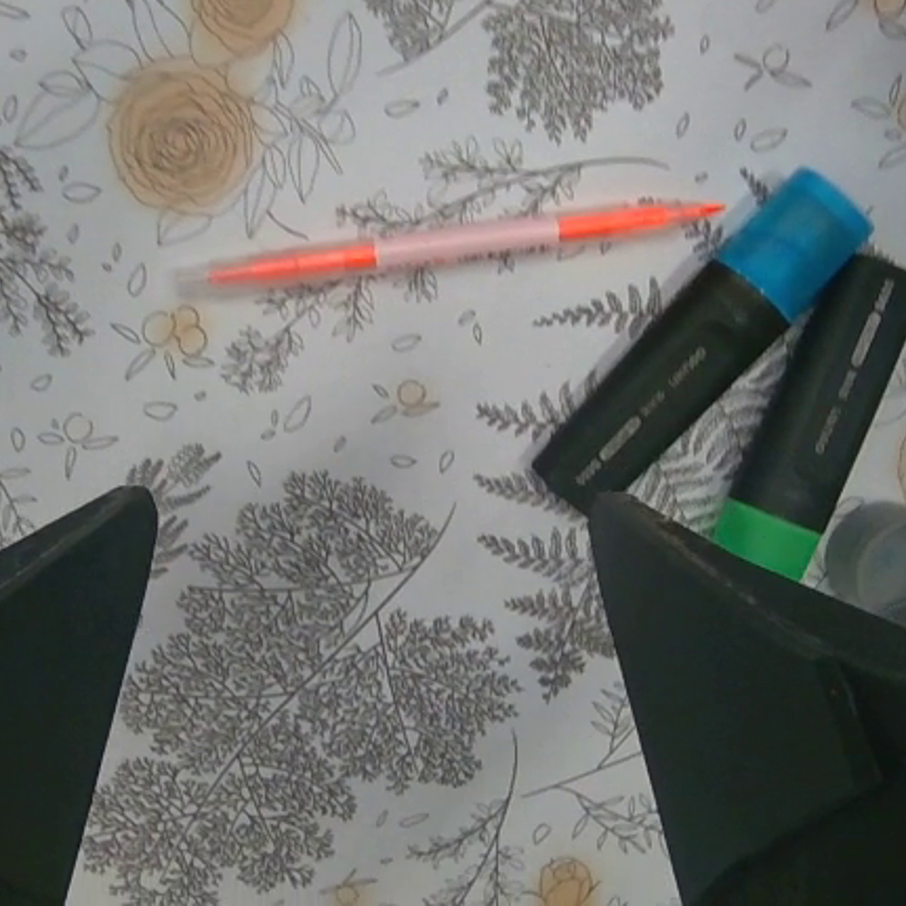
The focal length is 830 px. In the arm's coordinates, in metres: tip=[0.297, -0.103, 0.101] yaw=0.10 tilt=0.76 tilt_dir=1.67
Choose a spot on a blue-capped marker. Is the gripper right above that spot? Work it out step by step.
Blue-capped marker: pixel (770, 270)
Spot straight below the gripper: (374, 439)
Error right in the image ≈ 0.101 m
Error up in the image ≈ 0.047 m
Image right, in the arm's axes = (cos(yaw), sin(yaw)) = (cos(0.10), sin(0.10)) = (0.995, 0.100)
Image up, in the arm's axes = (-sin(yaw), cos(yaw)) = (-0.100, 0.995)
Move = error right × image right + error up × image up = 0.101 × (0.995, 0.100) + 0.047 × (-0.100, 0.995) = (0.096, 0.057) m
Target = tip + move = (0.297, -0.103) + (0.096, 0.057) = (0.393, -0.046) m
Length of the move = √(0.096² + 0.057²) = 0.112 m
Lined up (within 0.02 m)? 0.112 ≥ 0.02, so no
